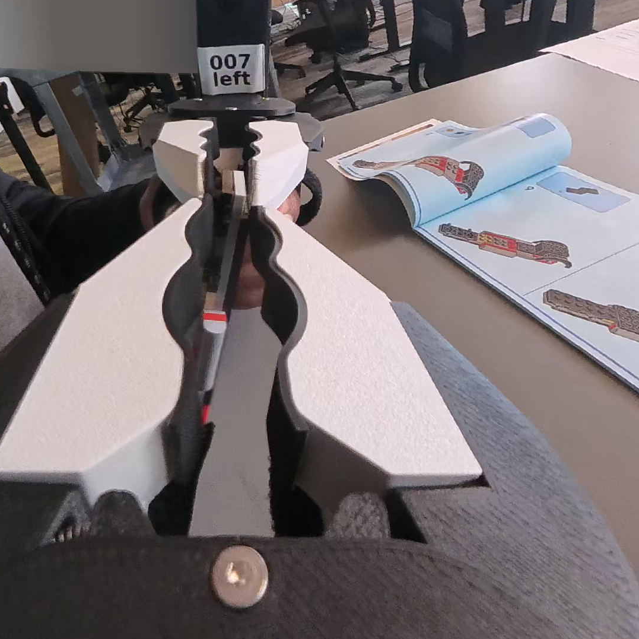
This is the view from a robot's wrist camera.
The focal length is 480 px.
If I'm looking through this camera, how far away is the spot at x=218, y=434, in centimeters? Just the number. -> 27.0
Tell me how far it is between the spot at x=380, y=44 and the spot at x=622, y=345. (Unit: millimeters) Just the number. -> 4504
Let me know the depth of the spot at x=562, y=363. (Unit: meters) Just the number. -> 0.265
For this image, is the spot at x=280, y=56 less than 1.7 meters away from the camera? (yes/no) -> no
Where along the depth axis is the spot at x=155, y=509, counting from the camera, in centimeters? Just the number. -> 23.5
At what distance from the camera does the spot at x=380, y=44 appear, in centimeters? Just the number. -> 402.3
